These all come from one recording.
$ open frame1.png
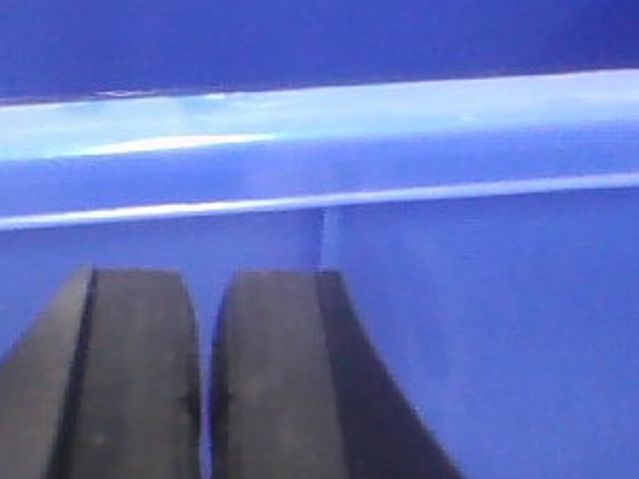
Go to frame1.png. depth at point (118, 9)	19 inches.
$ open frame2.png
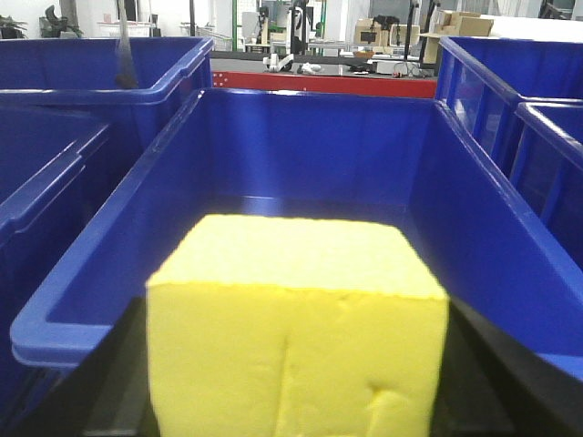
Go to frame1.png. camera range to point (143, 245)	7 inches.
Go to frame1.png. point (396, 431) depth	4 inches.
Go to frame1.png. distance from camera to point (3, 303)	7 inches.
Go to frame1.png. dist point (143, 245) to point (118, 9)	13 inches.
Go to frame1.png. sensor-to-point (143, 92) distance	20 inches.
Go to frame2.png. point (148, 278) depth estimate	16 inches.
